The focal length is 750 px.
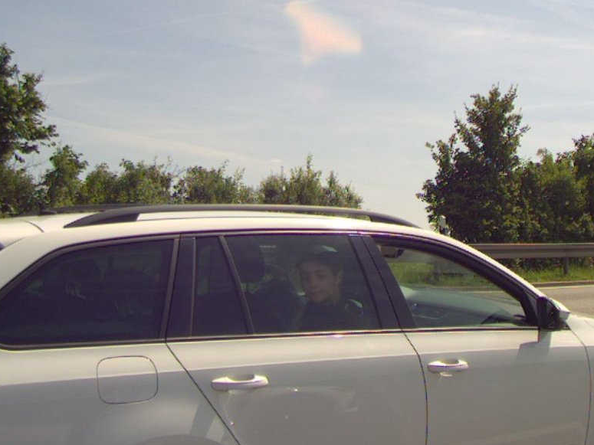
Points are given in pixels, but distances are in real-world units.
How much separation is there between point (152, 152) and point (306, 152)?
13.9 ft

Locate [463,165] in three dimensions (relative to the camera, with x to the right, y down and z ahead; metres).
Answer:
(4.54, -1.53, 21.14)

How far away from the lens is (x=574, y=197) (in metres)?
22.8

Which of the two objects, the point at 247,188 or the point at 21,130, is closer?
the point at 21,130

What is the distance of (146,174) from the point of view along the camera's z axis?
15775mm

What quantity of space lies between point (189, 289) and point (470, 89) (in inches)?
731

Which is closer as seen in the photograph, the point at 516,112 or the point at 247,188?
the point at 247,188

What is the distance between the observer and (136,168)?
1561cm

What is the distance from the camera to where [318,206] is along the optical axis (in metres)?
18.1

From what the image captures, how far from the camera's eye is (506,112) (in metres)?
21.5

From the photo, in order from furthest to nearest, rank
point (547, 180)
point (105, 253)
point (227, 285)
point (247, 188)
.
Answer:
point (547, 180)
point (247, 188)
point (227, 285)
point (105, 253)

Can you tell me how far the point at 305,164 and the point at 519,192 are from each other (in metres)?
6.57

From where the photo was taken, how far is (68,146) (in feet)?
50.8

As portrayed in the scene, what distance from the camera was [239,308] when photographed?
160 inches

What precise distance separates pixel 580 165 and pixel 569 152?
1.96 ft

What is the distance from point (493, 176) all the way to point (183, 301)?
59.6ft

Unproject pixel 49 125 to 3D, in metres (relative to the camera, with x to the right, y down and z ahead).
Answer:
(-5.39, -2.02, 15.99)

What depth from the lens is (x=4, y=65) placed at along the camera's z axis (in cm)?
1418

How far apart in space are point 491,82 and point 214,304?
746 inches

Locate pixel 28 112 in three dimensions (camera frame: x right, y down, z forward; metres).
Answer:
(-5.70, -2.25, 15.58)

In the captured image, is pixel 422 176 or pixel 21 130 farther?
pixel 422 176

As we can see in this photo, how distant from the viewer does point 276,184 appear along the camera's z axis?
1771 centimetres

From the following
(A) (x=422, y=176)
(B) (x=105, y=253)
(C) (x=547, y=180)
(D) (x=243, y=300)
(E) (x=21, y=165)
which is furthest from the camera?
(C) (x=547, y=180)
